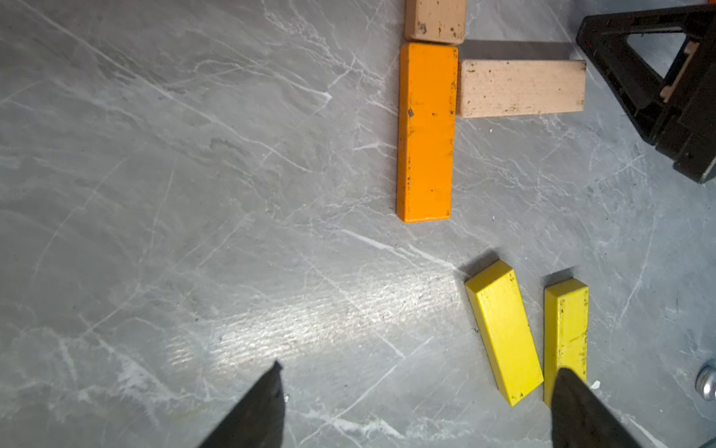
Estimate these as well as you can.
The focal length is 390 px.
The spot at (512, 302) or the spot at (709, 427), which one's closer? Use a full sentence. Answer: Measured from the camera, the closer of the spot at (709, 427) and the spot at (512, 302) is the spot at (512, 302).
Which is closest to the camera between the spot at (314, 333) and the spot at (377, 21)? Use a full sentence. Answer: Comparing how far the spot at (314, 333) and the spot at (377, 21) are from the camera, the nearer is the spot at (377, 21).
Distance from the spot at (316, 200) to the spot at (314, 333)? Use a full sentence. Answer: The vector from the spot at (314, 333) to the spot at (316, 200) has a length of 6.8 cm.
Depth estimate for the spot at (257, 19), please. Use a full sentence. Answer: In this image, the depth of the spot at (257, 19) is roughly 17.7 cm.
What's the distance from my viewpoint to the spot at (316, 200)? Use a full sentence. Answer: Looking through the camera, the spot at (316, 200) is about 20.7 cm away.
